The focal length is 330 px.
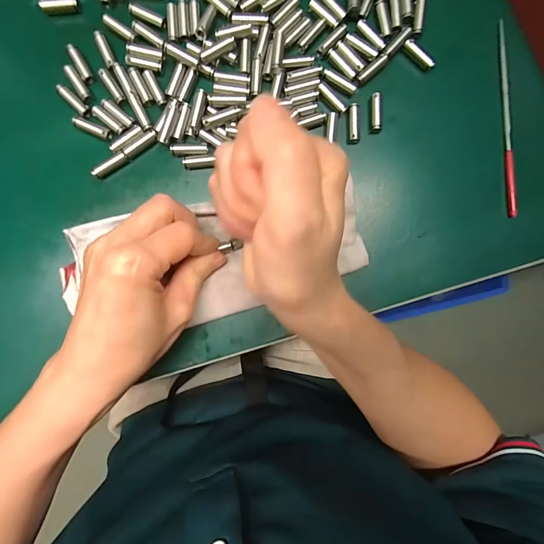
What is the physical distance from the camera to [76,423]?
0.579ft

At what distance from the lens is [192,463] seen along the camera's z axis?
0.715 feet

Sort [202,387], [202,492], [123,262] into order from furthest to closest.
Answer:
1. [202,387]
2. [202,492]
3. [123,262]

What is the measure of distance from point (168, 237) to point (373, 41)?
0.194m

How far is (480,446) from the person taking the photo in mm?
225

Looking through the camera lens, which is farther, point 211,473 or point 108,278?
point 211,473

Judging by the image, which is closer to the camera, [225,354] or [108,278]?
[108,278]

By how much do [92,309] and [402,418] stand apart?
0.635 ft

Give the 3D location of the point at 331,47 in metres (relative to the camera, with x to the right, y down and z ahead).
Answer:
(0.041, -0.153, 0.227)

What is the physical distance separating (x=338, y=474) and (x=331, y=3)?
304mm

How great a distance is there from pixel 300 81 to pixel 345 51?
3.7cm

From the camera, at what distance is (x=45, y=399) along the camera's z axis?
0.179 m

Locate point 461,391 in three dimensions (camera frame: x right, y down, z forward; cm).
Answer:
(12.8, 8.1, 22.5)

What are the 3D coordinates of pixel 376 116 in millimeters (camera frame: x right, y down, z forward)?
(71, -106, 226)

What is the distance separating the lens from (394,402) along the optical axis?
203 millimetres

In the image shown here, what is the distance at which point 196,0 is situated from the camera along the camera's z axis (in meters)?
0.226

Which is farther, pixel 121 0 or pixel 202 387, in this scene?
pixel 202 387

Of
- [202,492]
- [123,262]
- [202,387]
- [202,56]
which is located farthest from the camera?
[202,387]

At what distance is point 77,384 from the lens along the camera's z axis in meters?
0.174

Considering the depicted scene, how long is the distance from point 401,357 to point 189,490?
0.463 feet

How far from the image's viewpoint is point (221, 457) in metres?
0.217

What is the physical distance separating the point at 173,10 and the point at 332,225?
0.206 meters

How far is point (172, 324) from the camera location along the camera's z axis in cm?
18.7
